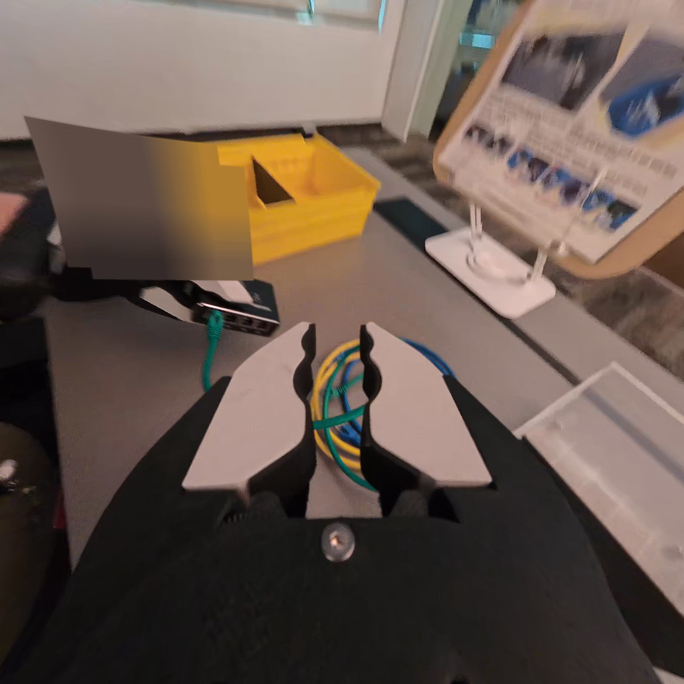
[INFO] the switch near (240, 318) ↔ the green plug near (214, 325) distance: 1 inch.
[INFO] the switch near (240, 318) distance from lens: 11 inches.
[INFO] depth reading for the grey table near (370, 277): 20 inches.
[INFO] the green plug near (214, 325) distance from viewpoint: 10 inches.
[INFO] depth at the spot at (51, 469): 14 inches.
